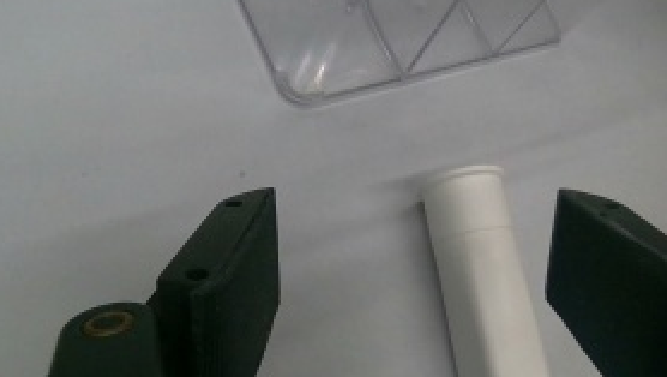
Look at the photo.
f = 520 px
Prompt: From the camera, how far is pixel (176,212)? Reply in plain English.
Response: Seen from the camera, pixel (176,212) lies at a depth of 14.6 cm.

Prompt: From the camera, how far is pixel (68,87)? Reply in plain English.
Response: Seen from the camera, pixel (68,87) lies at a depth of 15.2 cm.

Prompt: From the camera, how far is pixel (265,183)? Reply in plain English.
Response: Seen from the camera, pixel (265,183) lies at a depth of 15.6 cm.

